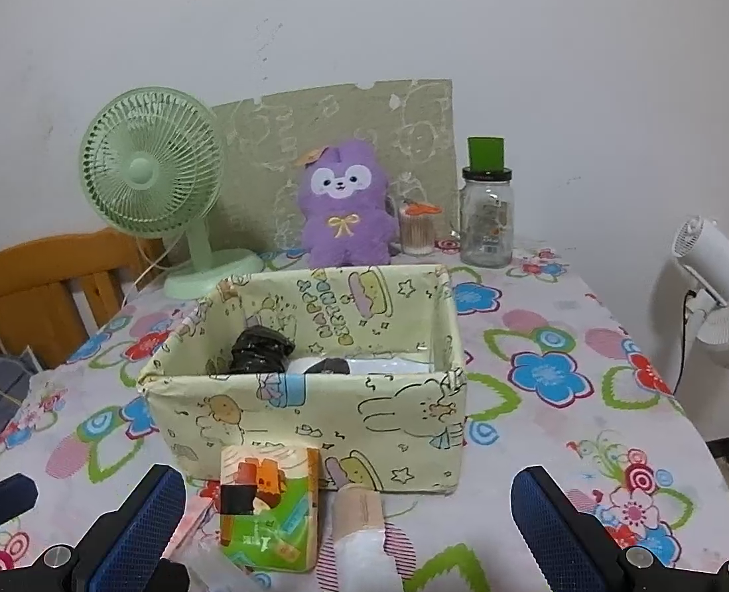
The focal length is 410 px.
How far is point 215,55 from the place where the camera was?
1.940 feet

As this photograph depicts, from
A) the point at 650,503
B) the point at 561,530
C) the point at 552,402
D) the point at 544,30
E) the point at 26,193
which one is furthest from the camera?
the point at 26,193

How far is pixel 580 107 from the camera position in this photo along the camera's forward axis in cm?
59.3

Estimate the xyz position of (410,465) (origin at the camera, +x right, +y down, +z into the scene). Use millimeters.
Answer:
(28, 99, 226)

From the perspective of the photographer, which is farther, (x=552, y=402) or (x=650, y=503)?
(x=552, y=402)

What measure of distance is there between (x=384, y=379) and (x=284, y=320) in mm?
180

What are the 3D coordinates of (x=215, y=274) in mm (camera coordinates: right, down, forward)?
(-230, -38, 606)

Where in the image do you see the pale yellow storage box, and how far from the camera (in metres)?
[311, 412], 0.214 metres

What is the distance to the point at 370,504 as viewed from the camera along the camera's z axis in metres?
0.213

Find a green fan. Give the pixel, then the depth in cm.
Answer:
[155, 173], 46.0 cm

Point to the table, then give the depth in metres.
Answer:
[649, 445], 0.247 metres

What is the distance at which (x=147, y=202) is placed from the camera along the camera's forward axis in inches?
18.87

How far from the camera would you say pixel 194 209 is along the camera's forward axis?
0.519 metres

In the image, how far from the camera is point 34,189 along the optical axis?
683 millimetres

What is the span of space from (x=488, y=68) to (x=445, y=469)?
627 millimetres

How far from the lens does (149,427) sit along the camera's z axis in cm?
31.9

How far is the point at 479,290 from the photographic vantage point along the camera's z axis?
513 millimetres

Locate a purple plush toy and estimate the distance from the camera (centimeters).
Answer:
(347, 203), 58.4 centimeters

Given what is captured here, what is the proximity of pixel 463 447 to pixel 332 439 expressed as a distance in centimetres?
11.0

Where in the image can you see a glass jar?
(487, 213)

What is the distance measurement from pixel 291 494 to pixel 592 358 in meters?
0.315

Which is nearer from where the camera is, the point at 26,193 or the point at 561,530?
the point at 561,530

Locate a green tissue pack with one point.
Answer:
[269,508]
